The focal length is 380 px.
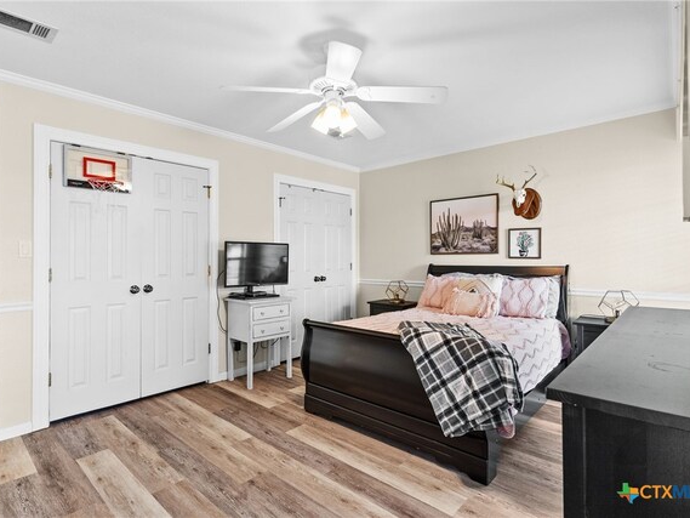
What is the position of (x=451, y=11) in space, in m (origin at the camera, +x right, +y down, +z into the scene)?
(0.56, -1.31, 2.06)

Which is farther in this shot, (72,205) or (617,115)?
(617,115)

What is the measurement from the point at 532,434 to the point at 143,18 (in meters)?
3.60

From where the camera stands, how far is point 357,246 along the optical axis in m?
5.58

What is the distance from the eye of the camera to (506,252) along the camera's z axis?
422 centimetres

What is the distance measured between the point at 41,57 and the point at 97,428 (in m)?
2.60

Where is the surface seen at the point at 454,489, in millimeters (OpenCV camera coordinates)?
(591, 1254, 2113)

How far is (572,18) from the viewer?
2153mm

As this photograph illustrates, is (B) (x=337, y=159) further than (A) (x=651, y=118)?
Yes

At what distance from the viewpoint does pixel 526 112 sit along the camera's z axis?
11.6ft

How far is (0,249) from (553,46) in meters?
3.91

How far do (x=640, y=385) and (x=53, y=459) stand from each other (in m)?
3.07

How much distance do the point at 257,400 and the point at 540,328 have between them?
246 centimetres

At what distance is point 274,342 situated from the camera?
4.34 metres

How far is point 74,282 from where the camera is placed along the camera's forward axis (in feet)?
9.71

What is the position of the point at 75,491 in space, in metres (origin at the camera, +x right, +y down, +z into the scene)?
(-1.47, 1.27, 2.05)

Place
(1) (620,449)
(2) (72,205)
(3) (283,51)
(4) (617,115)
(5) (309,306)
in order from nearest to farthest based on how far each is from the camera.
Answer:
(1) (620,449), (3) (283,51), (2) (72,205), (4) (617,115), (5) (309,306)

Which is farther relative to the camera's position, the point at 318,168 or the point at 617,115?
the point at 318,168

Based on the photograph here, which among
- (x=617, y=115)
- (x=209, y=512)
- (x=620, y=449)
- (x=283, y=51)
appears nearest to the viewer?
(x=620, y=449)

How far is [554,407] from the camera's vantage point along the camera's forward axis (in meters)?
3.32

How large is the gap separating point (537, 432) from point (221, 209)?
335cm

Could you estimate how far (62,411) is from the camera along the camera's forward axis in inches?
114

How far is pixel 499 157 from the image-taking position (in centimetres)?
427
